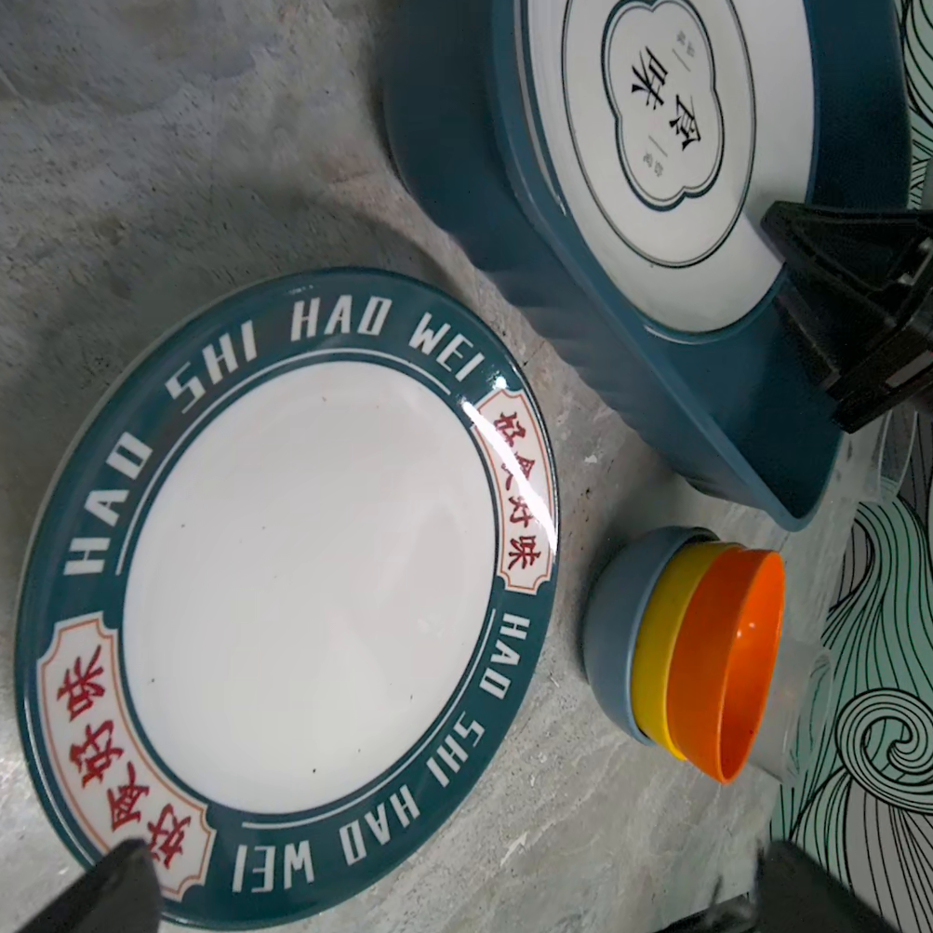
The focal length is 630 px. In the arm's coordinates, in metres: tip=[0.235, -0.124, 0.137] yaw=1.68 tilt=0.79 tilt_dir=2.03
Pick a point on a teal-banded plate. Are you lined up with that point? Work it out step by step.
Teal-banded plate: pixel (292, 570)
Going straight down, the gripper lands at: (162, 634)
Gap right in the picture: about 0.045 m
Gap up in the picture: about 0.006 m
Picture right, in the arm's axes = (cos(yaw), sin(yaw)) = (cos(1.68), sin(1.68)) = (-0.109, 0.994)
Picture up, in the arm's axes = (-sin(yaw), cos(yaw)) = (-0.994, -0.109)
Move = gap right * picture right + gap up * picture up = 0.045 * (-0.109, 0.994) + 0.006 * (-0.994, -0.109) = (-0.011, 0.044) m
New position = tip + move = (0.235, -0.124) + (-0.011, 0.044) = (0.224, -0.080) m
Distance to move = sqrt((-0.011)^2 + 0.044^2) = 0.045 m
Lined up (within 0.02 m)? 0.045 >= 0.02, so no
